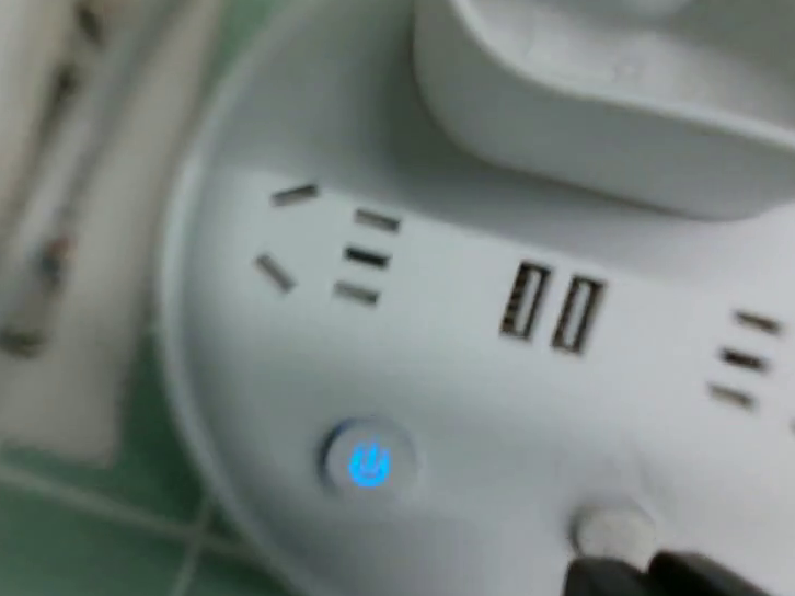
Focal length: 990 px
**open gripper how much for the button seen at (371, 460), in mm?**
Around 16 mm, I'd say.

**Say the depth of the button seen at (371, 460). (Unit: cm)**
Roughly 17.0 cm from the viewpoint.

